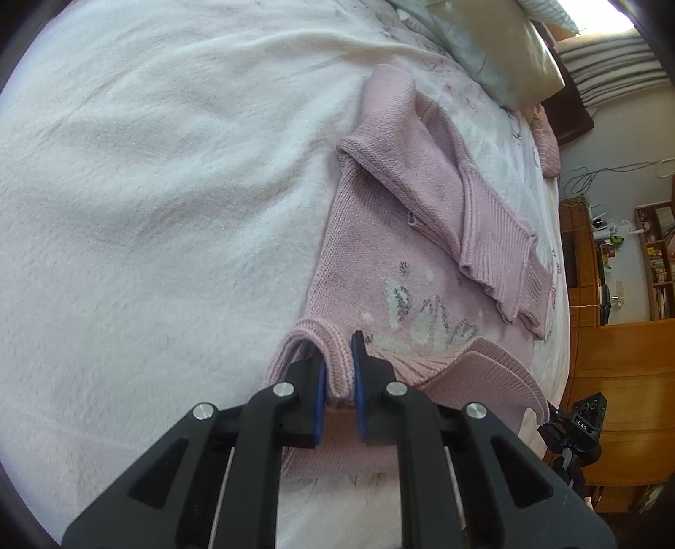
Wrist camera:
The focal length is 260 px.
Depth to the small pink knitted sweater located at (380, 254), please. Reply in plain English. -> In camera coordinates, the small pink knitted sweater located at (380, 254) has a depth of 19 cm.
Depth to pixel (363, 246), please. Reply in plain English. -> In camera coordinates, pixel (363, 246) has a depth of 18 cm.
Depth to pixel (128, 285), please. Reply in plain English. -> In camera coordinates, pixel (128, 285) has a depth of 9 cm.
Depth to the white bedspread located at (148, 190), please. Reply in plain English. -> In camera coordinates, the white bedspread located at (148, 190) has a depth of 10 cm.
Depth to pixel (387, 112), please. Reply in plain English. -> In camera coordinates, pixel (387, 112) has a depth of 18 cm.
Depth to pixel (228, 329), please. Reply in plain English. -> In camera coordinates, pixel (228, 329) has a depth of 13 cm.
